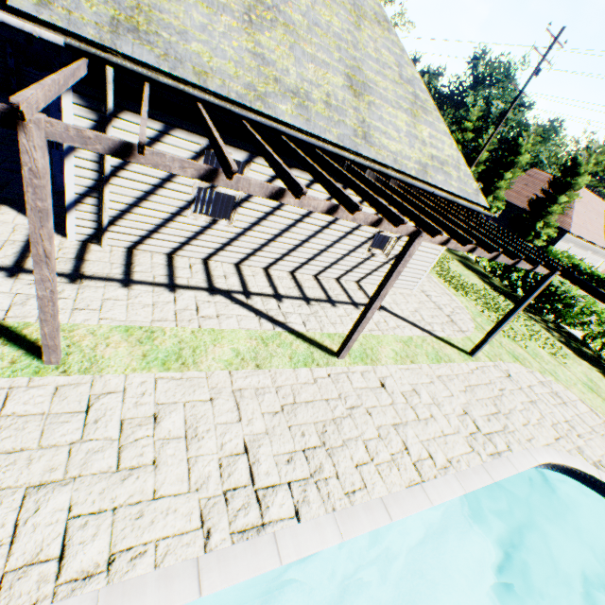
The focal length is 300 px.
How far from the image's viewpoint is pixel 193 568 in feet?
9.70

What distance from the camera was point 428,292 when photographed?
1156 cm

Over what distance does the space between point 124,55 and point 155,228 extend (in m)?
2.94

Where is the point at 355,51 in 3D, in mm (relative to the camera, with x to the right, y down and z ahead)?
(1299, -6103, 7355)

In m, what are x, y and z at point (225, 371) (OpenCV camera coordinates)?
(-1.27, 1.15, 5.00)

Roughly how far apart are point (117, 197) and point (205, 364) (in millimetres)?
3767

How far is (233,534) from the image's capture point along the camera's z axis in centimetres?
333

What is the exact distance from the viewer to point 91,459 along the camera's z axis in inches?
132

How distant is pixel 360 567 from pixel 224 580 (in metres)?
4.35

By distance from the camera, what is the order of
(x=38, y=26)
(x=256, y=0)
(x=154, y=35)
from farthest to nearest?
(x=256, y=0) > (x=154, y=35) > (x=38, y=26)

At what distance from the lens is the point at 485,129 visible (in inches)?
1566

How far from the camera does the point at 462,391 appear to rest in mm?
7195

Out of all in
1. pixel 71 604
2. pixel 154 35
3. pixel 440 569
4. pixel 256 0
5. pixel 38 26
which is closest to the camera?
pixel 71 604

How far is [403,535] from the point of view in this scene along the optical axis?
6.77m

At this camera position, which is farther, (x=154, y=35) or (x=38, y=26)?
(x=154, y=35)

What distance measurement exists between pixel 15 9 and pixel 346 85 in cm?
572

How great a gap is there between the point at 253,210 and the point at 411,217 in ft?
11.9

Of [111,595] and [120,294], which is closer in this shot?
[111,595]

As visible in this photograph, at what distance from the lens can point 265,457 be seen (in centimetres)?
414

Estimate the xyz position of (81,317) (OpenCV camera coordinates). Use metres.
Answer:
(-3.48, 0.23, 4.77)

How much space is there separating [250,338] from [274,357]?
0.61 m

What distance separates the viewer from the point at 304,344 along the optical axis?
6344 millimetres

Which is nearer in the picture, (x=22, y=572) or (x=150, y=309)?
(x=22, y=572)
